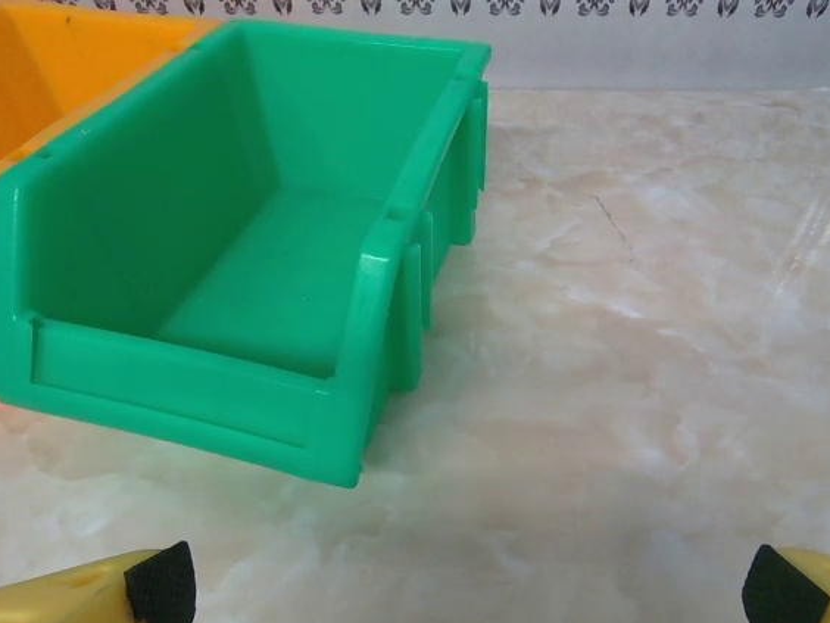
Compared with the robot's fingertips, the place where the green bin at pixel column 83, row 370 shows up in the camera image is higher.
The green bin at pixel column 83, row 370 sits 13.9 centimetres from the gripper's fingertips.
